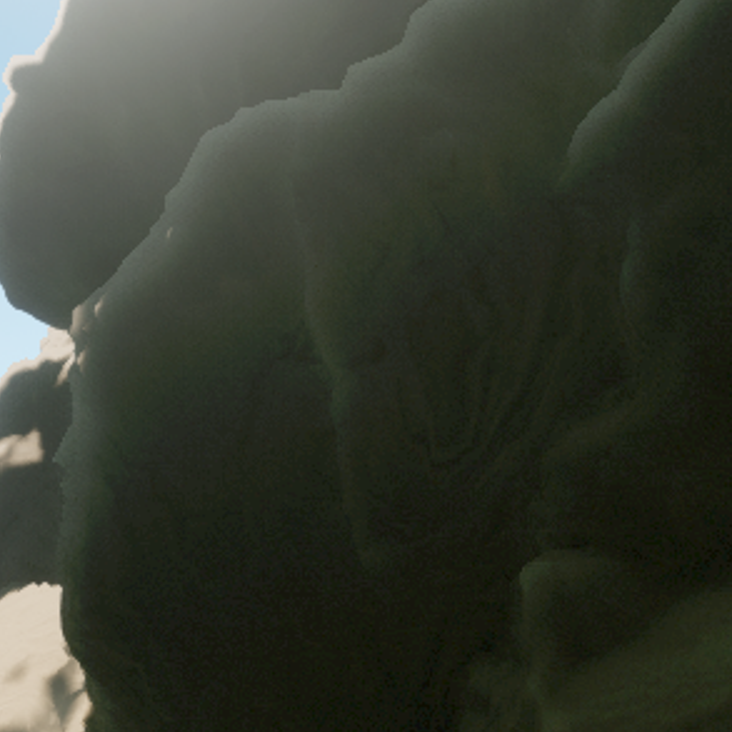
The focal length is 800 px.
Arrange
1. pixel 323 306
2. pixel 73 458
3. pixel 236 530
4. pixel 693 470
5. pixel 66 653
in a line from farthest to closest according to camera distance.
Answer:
pixel 66 653 → pixel 73 458 → pixel 236 530 → pixel 323 306 → pixel 693 470

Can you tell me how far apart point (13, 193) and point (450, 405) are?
36.1 metres

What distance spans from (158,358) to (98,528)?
4.79 metres

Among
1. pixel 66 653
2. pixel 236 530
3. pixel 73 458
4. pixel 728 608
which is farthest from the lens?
pixel 66 653

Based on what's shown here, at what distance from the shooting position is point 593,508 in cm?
1791

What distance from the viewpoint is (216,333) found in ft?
65.1

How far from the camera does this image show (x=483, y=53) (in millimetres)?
21457

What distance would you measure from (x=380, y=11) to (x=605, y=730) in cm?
3034

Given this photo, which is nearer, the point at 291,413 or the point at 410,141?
the point at 410,141

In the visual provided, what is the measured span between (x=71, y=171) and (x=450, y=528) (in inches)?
1237

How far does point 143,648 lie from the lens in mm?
20400

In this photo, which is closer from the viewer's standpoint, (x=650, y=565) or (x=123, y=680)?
(x=650, y=565)

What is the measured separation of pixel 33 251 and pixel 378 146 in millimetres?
32305

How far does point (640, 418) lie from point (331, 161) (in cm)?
861

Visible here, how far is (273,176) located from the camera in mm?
19935

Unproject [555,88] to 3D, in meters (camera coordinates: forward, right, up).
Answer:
(21.53, 4.89, 7.40)

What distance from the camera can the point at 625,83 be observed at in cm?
1644

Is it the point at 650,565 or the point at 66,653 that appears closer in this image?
the point at 650,565

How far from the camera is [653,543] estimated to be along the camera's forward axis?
17.2 m

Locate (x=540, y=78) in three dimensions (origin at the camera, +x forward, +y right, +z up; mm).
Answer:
(21546, 4543, 7704)

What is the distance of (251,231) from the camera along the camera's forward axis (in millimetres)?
19464

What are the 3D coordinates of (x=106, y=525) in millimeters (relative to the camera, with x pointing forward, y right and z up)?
(20552, -6705, -4018)

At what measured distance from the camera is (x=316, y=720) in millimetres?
21113
